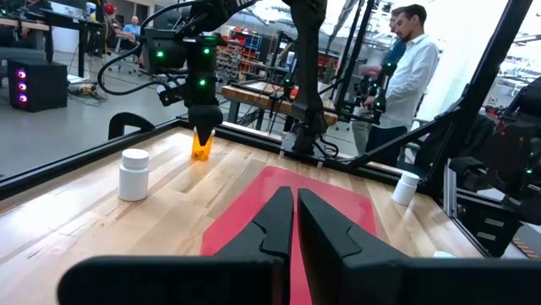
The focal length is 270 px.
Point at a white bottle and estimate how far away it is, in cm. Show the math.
Pixel: (133, 166)
Endpoints: (132, 201), (135, 149)
Size in pixels = √((135 − 132)² + (201 − 149)²) = 52 px
True size ≈ 7.8 cm
Distance from the camera = focal length × true size / size in pixels = 270 × 7.8 / 52 = 40.5 cm
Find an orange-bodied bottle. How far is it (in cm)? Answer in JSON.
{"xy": [199, 149], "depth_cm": 60.3}
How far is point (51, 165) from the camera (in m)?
0.421
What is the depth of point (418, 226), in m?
0.542
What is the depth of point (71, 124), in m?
2.638
